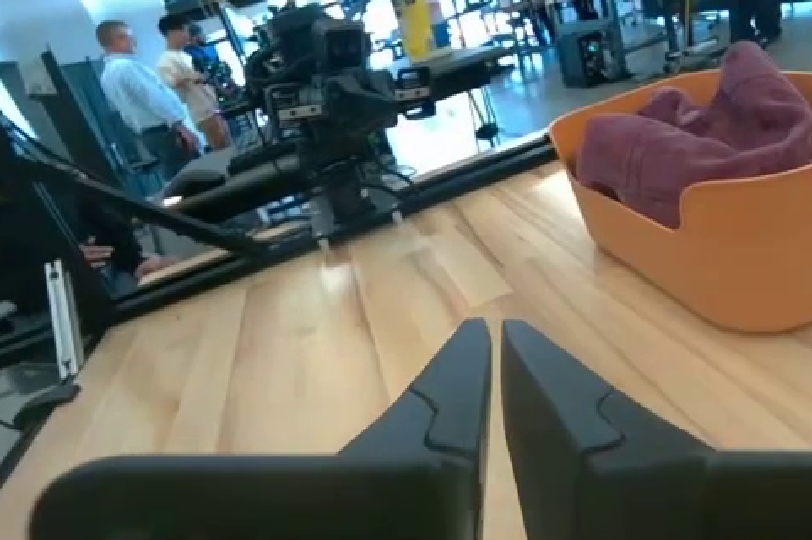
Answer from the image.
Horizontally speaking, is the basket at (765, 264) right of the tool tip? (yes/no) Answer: Yes.
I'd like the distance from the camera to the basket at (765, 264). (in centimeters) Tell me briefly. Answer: Roughly 33.4cm.
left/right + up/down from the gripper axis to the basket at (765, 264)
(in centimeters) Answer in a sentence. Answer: The gripper should go 18.5cm to the right and 7.0cm down.
